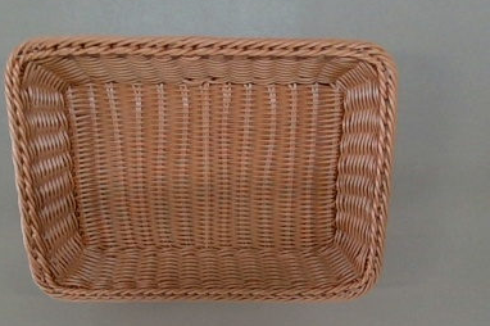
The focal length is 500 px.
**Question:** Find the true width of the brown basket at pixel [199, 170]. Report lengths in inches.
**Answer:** 9.4 inches

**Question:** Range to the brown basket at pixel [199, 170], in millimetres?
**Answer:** 512 millimetres

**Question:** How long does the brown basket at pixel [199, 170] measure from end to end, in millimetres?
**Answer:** 342 millimetres

